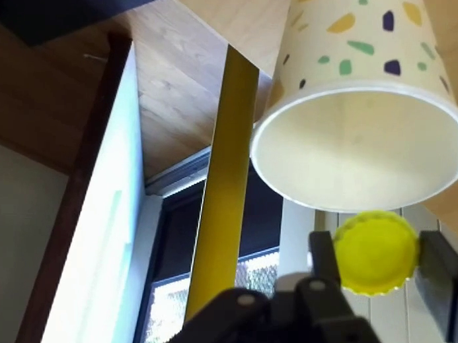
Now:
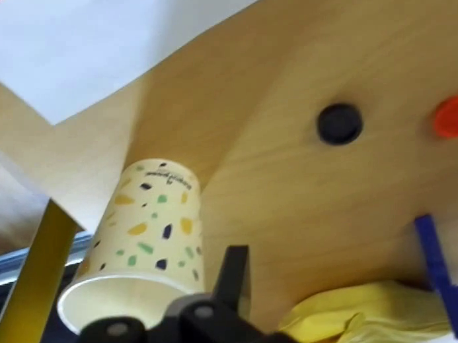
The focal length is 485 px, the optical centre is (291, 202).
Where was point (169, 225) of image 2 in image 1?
[389, 13]
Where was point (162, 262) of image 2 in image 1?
[394, 65]
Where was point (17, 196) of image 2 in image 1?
[194, 92]
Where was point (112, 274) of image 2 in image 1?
[319, 90]
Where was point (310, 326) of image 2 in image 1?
out of view
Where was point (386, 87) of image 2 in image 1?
out of view
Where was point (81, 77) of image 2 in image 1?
out of view
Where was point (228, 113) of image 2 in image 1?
out of view
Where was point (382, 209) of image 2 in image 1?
out of view
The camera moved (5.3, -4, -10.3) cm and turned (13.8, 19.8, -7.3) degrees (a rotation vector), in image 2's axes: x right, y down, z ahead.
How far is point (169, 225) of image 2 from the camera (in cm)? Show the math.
Same point in image 1: (389, 13)
Lens distortion: small
Corrected for the turn = (389, 13) rotated by (-13.8, -19.8, 7.3) degrees = (233, 143)
Shift in y = 143 - 225 = -82 px
Pixels from centre = 143 - 202 = -59 px
Depth = (focal length * move down - pixels from centre * move ahead) / shift = (485 * (-4) - (-59) * (-10.3)) / (-82) = (-1940 - 607.7) / (-82) = -2547.7 / (-82) = 31.1 cm
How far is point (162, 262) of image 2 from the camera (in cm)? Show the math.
Same point in image 1: (394, 65)
Lens distortion: small
Corrected for the turn = (394, 65) rotated by (-13.8, -19.8, 7.3) degrees = (232, 190)
Shift in y = 190 - 262 = -72 px
Pixels from centre = 190 - 202 = -12 px
Depth = (focal length * move down - pixels from centre * move ahead) / shift = (485 * (-4) - (-12) * (-10.3)) / (-72) = (-1940 - 123.6) / (-72) = -2063.6 / (-72) = 28.7 cm
